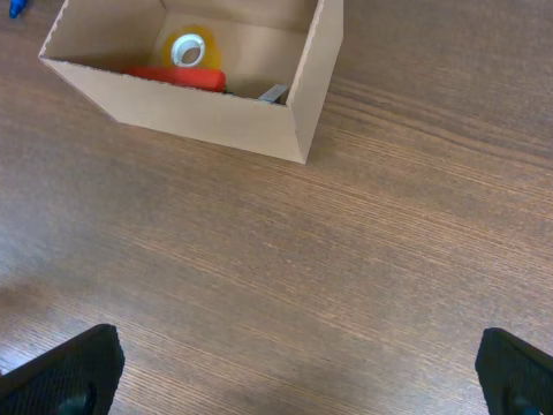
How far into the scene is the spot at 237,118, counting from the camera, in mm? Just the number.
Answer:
271
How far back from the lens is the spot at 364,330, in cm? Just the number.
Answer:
28.9
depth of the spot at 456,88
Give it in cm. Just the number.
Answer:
32.3
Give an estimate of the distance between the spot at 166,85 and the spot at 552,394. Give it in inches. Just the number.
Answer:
9.9
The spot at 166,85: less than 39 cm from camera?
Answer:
yes
